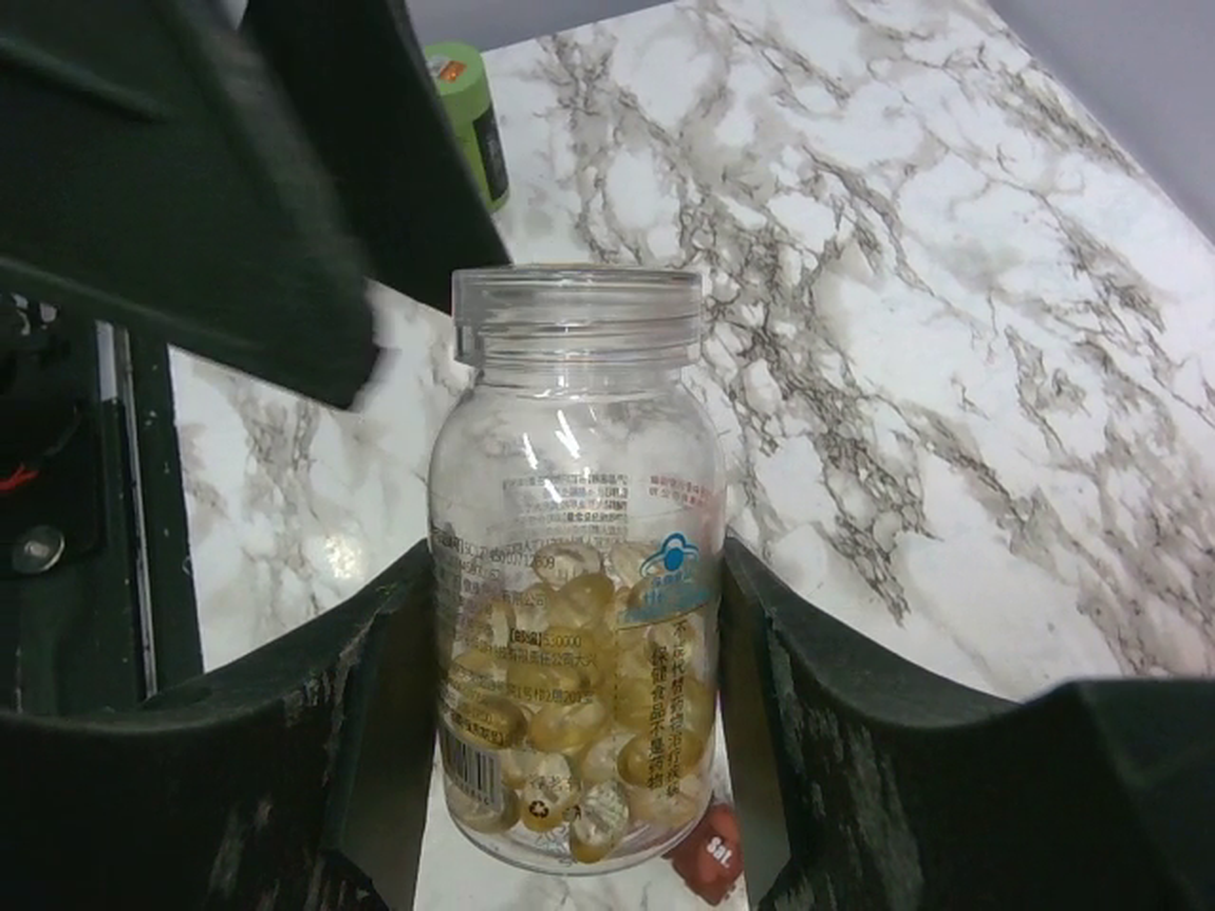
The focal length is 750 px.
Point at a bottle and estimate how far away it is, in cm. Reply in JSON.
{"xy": [579, 479], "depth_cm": 10.4}
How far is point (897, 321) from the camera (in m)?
0.497
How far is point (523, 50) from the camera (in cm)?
62.7
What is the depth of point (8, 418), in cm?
43.9
